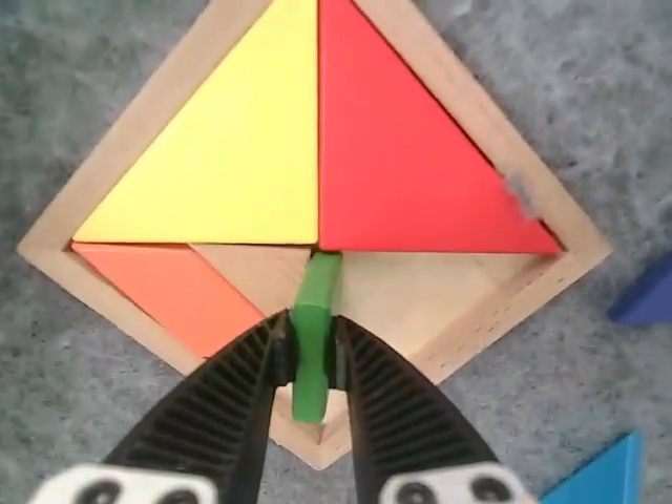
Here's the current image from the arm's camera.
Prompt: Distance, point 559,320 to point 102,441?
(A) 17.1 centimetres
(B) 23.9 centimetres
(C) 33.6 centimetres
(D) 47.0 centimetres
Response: A

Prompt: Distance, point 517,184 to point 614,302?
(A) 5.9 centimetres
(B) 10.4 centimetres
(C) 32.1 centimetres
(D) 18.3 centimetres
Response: A

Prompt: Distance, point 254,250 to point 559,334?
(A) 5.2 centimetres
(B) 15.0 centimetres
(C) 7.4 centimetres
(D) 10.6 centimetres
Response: D

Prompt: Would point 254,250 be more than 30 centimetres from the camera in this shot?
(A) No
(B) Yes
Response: A

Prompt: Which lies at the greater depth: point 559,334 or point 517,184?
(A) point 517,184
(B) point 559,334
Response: B

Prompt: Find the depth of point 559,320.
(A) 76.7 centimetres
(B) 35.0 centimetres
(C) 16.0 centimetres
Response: C

